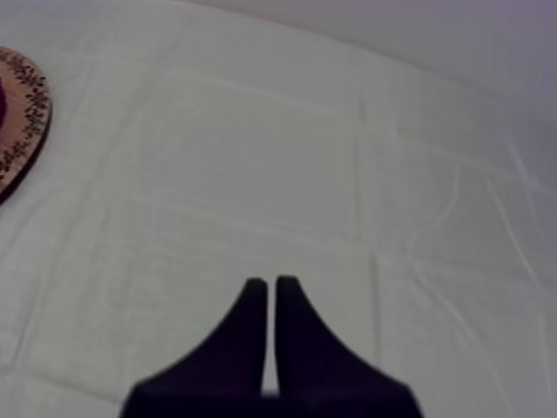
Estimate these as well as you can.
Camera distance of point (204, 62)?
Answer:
48.1 cm.
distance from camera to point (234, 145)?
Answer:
40.0 cm.
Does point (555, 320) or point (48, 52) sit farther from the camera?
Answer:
Point (48, 52).
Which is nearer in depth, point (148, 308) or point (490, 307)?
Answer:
Point (148, 308).
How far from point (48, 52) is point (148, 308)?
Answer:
35.3 cm.
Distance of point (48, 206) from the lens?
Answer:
30.6 cm.
